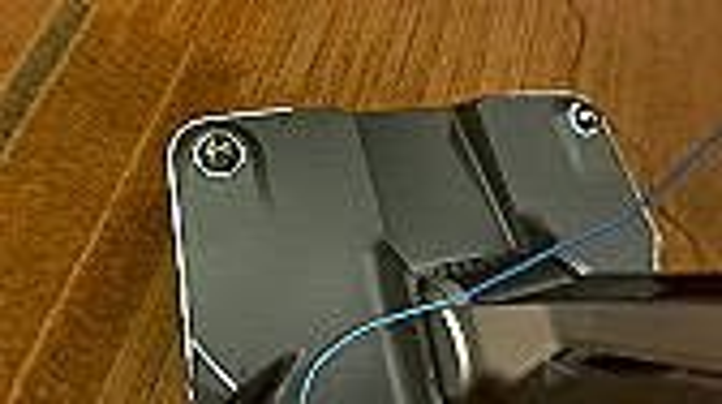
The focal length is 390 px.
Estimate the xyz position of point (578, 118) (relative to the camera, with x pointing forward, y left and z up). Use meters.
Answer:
(0.603, -0.336, 0.130)

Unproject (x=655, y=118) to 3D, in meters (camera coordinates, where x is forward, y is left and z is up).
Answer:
(1.063, -0.805, 0.230)

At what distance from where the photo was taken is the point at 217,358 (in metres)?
0.383

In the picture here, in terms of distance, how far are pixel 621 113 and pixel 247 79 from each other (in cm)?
95.3

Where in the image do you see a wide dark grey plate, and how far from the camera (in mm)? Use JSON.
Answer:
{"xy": [320, 242], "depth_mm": 432}

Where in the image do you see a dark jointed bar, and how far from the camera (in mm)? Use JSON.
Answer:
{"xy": [578, 333], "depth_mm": 247}

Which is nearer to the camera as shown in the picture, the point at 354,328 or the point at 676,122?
the point at 354,328

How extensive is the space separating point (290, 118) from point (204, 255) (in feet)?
0.618

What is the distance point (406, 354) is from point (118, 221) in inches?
21.31

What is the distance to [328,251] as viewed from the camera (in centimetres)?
42.9

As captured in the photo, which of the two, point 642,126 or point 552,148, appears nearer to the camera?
point 552,148

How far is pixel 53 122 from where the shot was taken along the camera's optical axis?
2.173 feet

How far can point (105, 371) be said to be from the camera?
2.027ft

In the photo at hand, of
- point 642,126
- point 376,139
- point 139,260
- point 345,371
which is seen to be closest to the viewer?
point 345,371

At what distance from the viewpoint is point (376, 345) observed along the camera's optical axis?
1.334 ft

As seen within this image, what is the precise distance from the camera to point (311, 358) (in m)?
0.388

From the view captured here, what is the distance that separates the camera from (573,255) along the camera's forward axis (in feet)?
1.699

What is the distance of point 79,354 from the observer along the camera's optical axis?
0.613 meters

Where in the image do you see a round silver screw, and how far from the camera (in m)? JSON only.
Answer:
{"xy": [221, 148], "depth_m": 0.437}

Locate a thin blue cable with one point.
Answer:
[504,277]

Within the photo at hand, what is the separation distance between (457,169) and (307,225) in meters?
0.240
